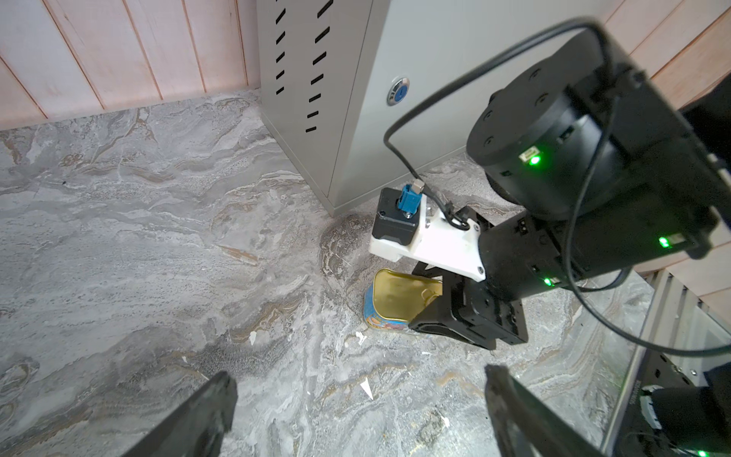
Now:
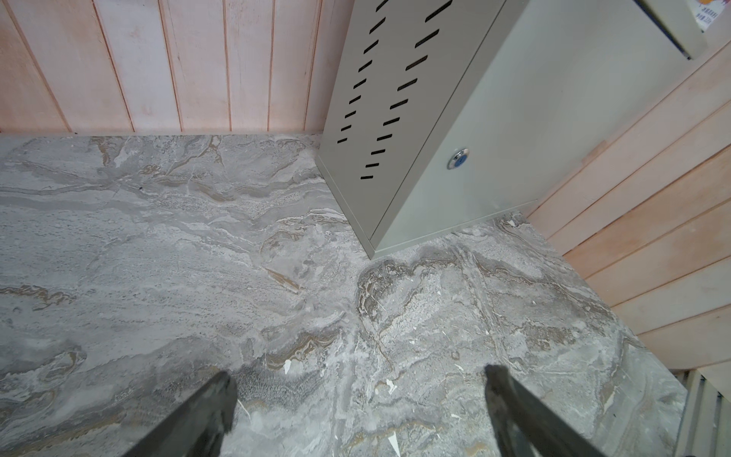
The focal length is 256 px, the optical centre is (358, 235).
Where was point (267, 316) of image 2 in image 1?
[226, 293]
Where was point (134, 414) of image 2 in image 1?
[100, 409]
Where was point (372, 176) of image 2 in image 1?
[316, 127]
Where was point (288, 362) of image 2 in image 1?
[253, 334]
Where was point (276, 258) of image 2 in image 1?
[230, 233]
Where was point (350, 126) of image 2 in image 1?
[283, 71]
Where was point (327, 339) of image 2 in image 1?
[292, 305]
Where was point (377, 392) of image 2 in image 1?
[347, 345]
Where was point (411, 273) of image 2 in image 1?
hidden
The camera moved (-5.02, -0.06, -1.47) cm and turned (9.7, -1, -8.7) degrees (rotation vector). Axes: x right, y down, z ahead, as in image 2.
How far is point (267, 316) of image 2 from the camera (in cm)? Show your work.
Match in image 1: (226, 293)
Lens distortion: small
With the camera's turn undone = (226, 293) rotated by (-9.7, 1, 8.7) degrees = (215, 318)
Disparity in x = 215 − 267 = -52 px
Pixels from centre = 215 − 358 = -143 px
Depth = (focal length × move right − pixels from centre × move ahead) ÷ disparity = (256 × (-5.02) − (-143) × (-1.47)) ÷ (-52) = (-1285.12 − 210.21) ÷ (-52) = -1495.33 ÷ (-52) = 28.8 cm
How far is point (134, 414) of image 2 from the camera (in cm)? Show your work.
Match in image 1: (100, 409)
Lens distortion: small, but non-square pixels can throw off triangulation
Estimated depth ≈ 21.2 cm
